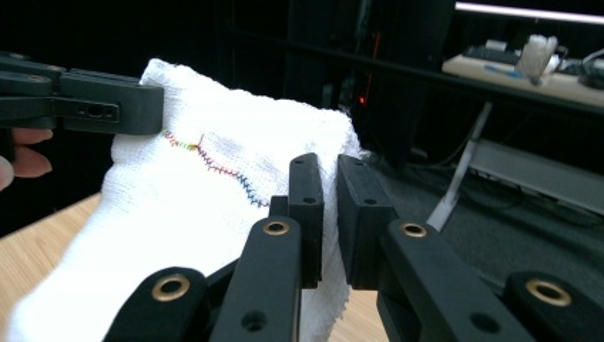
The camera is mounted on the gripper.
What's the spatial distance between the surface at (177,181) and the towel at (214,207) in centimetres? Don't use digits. Two centimetres
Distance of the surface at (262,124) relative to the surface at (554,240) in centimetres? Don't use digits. One hundred seventy-five centimetres
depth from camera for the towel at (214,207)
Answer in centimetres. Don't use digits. Fourteen centimetres
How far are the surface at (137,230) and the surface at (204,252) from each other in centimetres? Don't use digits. Three centimetres
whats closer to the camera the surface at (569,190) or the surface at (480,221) The surface at (569,190)
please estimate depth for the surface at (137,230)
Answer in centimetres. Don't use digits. Thirteen centimetres
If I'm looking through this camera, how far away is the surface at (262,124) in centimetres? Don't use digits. Fourteen centimetres
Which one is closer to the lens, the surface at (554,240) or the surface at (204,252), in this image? The surface at (204,252)
